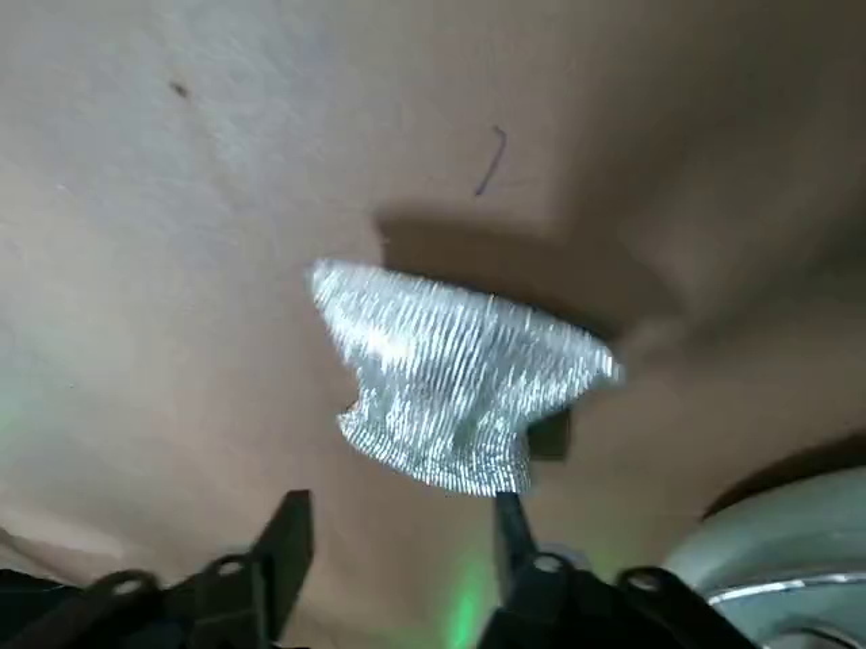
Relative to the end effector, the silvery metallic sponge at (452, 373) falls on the right.
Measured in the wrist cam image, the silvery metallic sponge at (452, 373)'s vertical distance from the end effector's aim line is 4 centimetres up.
